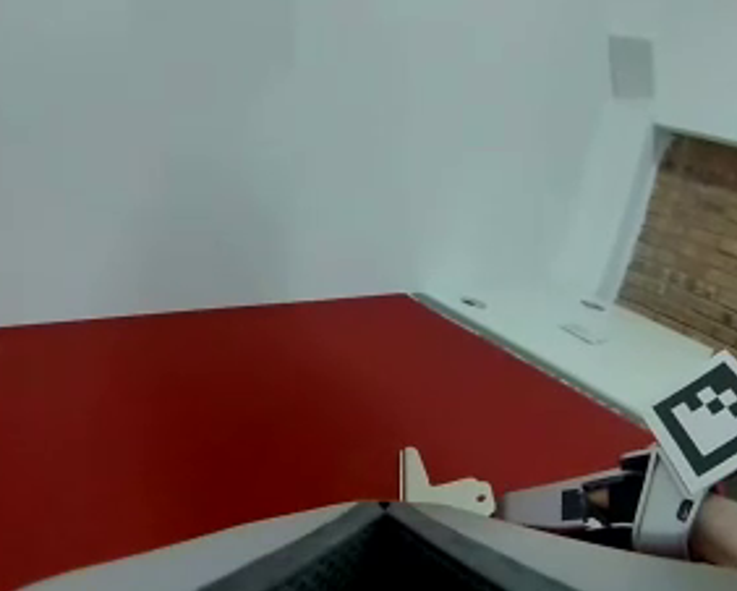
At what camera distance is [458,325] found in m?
0.78

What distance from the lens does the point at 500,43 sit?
784 mm

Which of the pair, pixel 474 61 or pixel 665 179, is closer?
pixel 474 61

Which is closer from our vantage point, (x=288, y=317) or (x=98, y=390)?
(x=98, y=390)

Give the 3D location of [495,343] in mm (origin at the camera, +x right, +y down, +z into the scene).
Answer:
(259, 98, 776)

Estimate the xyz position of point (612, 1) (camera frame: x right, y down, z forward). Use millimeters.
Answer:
(806, -1001, 1023)

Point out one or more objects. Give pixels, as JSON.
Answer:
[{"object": "clip", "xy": [442, 490]}]

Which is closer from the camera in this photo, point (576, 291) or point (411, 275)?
point (411, 275)

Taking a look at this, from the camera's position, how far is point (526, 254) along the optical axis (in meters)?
1.18

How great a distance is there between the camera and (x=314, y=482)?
0.33 metres

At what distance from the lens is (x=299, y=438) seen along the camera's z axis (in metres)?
0.38

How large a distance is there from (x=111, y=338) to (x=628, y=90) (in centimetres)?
164.7

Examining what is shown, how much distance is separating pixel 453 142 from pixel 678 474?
77.8cm

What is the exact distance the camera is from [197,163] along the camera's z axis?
517mm

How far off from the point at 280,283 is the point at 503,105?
66.7 centimetres

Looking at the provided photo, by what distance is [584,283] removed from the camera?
1.36 metres

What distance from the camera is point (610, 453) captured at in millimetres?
449

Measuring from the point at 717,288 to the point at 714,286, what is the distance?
0.01 meters
